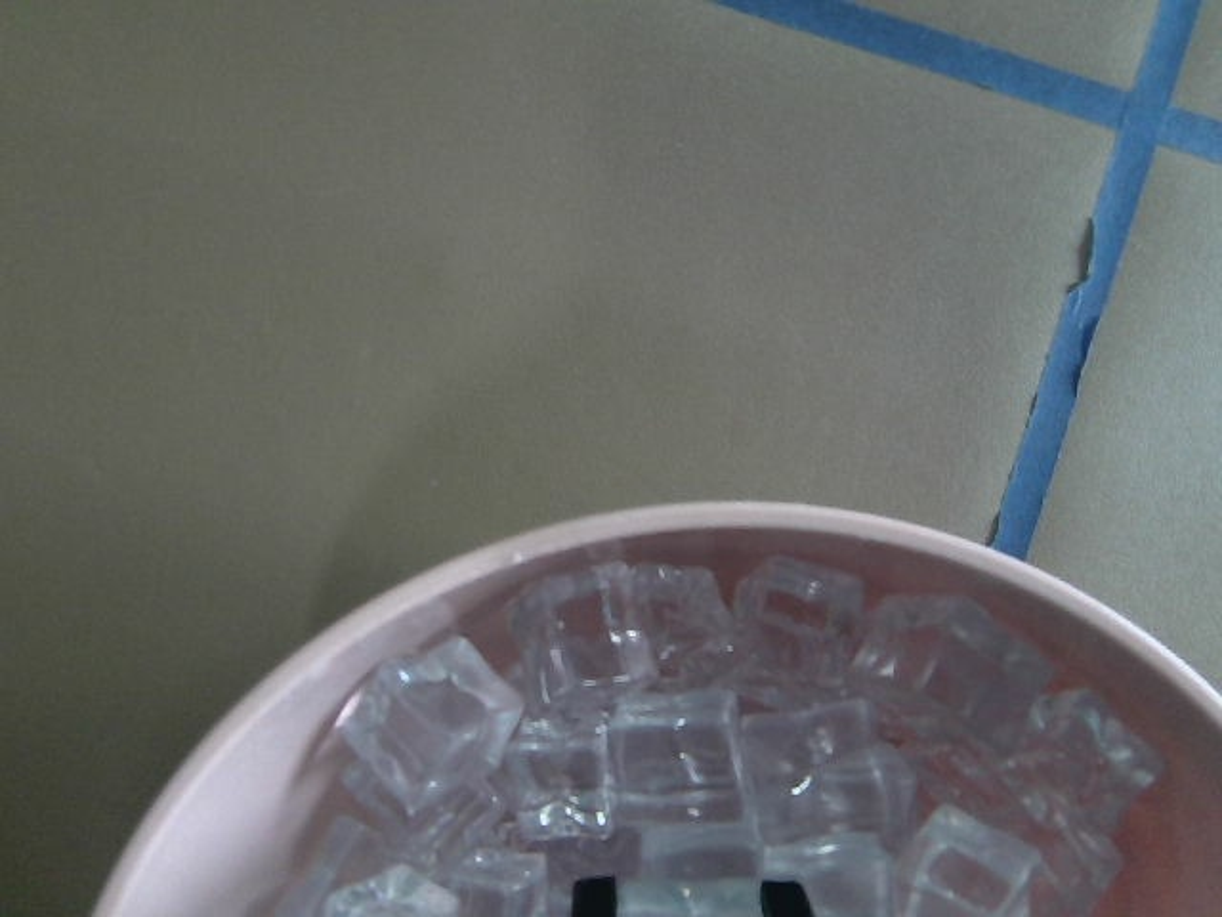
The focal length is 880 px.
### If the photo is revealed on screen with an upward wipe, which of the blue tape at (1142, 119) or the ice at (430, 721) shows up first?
The ice

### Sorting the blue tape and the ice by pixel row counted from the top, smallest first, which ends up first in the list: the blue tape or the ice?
The blue tape

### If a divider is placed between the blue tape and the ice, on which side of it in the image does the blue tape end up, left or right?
Right

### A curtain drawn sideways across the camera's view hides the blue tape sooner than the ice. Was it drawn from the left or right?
Right

